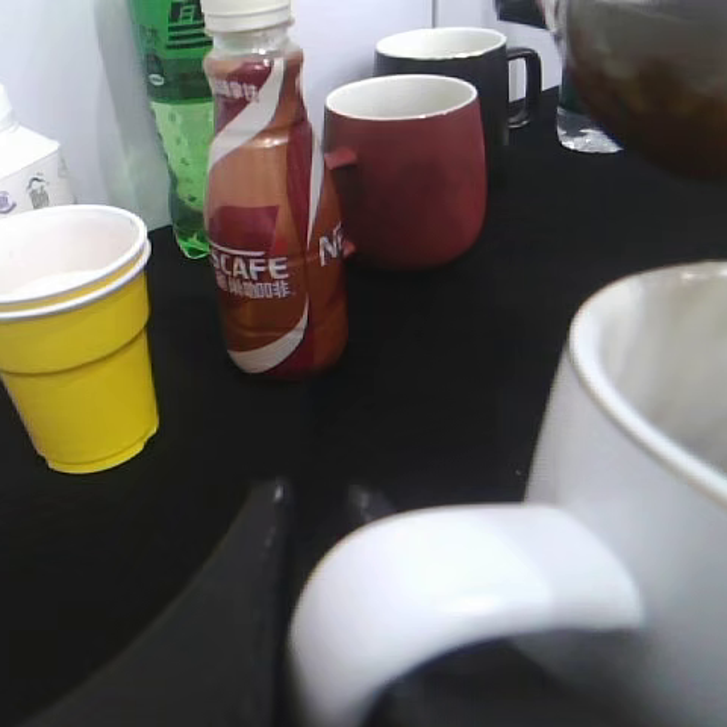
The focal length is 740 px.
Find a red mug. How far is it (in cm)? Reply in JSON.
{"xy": [408, 167], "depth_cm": 35.3}
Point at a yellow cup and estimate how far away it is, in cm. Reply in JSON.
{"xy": [65, 340], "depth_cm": 24.1}
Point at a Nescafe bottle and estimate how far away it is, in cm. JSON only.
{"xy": [268, 214], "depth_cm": 27.6}
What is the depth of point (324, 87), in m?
0.496
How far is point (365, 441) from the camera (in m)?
0.273
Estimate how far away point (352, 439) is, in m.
0.275
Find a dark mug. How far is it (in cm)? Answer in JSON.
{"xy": [450, 68], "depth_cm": 42.5}
